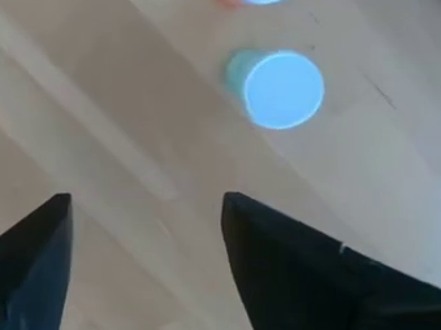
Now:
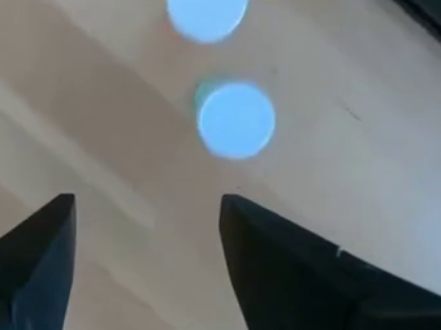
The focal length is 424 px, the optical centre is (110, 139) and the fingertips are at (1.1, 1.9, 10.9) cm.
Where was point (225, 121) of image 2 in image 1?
[273, 89]
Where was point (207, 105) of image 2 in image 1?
[255, 72]
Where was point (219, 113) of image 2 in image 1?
[268, 80]
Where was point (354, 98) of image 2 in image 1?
[394, 82]
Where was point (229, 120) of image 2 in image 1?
[278, 88]
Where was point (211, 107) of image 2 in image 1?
[259, 73]
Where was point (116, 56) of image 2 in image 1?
[147, 20]
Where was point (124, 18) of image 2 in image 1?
out of view
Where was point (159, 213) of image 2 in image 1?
[179, 189]
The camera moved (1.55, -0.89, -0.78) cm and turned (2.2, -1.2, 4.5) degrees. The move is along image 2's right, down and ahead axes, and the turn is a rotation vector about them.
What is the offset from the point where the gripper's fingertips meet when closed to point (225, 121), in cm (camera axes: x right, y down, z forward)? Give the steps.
Same point in image 1: (273, 89)
Lens distortion: small
With the camera's turn undone = (273, 89) rotated by (-2.2, 1.2, -4.5) degrees = (279, 92)
Parallax in x = 279 - 225 = 54 px
Pixels from centre = 279 - 110 = 169 px
Depth = (focal length * move right - pixels from centre * move ahead) / parallax = (424 * 1.55 - 169 * (-0.78)) / 54 = (657.2 - (-131.82)) / 54 = 789.02 / 54 = 14.6 cm
Right of the camera = (x - centre x) * depth / focal length = (225 - 110) * 14.6 / 424 = 4.0 cm
Down from the camera = (y - centre y) * depth / focal length = (121 - 139) * 14.6 / 424 = -0.6 cm
Offset = (right, down, depth) - fingertips = (4.0, -0.6, 14.6) - (1.1, 1.9, 10.9) = (2.9, -2.5, 3.7) cm
Would closing now pinch that exact spot? no
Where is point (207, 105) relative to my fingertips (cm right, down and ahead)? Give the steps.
Same point in image 1: (255, 72)
Lens distortion: small
With the camera's turn undone = (255, 72) rotated by (-2.2, 1.2, -4.5) degrees = (259, 77)
Parallax in x = 259 - 207 = 52 px
Pixels from centre = 259 - 110 = 149 px
Depth = (focal length * move right - pixels from centre * move ahead) / parallax = (424 * 1.55 - 149 * (-0.78)) / 52 = (657.2 - (-116.22)) / 52 = 773.42 / 52 = 14.9 cm
Right of the camera = (x - centre x) * depth / focal length = (207 - 110) * 14.9 / 424 = 3.4 cm
Down from the camera = (y - centre y) * depth / focal length = (105 - 139) * 14.9 / 424 = -1.2 cm
Offset = (right, down, depth) - fingertips = (3.4, -1.2, 14.9) - (1.1, 1.9, 10.9) = (2.3, -3.1, 4.0) cm
Would closing now pinch that exact spot? no
